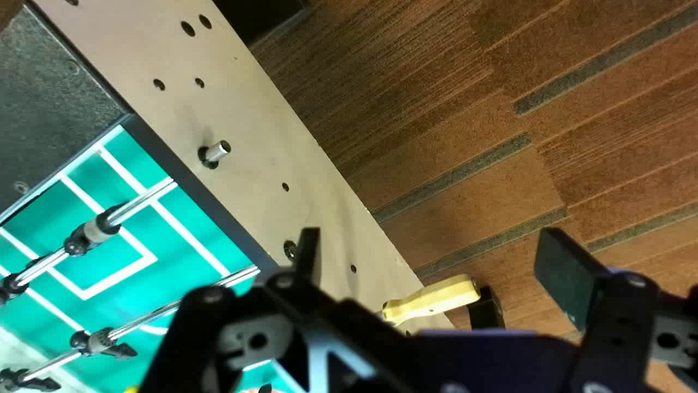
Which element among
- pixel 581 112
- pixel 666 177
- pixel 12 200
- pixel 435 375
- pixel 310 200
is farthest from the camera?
pixel 666 177

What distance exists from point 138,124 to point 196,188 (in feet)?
0.27

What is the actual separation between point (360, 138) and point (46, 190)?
90.4 centimetres

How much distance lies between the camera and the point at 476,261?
1.56m

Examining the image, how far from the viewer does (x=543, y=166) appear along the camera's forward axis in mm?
1317

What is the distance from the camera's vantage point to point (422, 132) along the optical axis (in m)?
1.30

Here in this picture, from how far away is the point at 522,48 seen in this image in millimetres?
1129

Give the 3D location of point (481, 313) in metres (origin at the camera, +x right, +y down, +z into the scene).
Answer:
(0.501, 0.445, 1.537)

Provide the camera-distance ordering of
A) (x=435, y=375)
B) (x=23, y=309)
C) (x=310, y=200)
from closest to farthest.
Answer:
1. (x=435, y=375)
2. (x=310, y=200)
3. (x=23, y=309)

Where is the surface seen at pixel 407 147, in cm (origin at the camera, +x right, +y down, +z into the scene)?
(18.7, -16.7, 133.2)

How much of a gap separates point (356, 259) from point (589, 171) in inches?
40.94

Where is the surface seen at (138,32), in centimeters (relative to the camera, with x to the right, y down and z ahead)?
(-22.8, -17.7, 42.9)

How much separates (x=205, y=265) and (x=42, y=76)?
1.173 ft

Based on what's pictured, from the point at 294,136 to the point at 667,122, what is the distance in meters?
1.19

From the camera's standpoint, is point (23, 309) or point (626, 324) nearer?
point (626, 324)

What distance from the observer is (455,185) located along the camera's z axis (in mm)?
1391

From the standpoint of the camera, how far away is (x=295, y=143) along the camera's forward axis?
63.1 centimetres

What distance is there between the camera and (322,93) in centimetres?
126.8

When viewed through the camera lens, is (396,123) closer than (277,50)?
No

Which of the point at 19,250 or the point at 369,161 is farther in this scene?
the point at 369,161

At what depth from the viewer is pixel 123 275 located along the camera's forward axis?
0.68 m

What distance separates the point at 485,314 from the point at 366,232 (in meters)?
1.02

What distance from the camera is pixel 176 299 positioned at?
2.292ft
